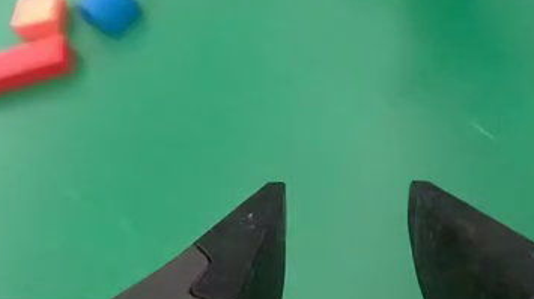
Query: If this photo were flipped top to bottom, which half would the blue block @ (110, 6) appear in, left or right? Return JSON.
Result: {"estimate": "left"}
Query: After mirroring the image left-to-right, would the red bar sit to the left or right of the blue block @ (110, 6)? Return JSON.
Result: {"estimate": "right"}
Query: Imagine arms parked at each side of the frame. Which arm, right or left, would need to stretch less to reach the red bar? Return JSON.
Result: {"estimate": "left"}
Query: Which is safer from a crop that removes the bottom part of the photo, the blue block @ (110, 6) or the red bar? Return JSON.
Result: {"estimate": "the blue block"}
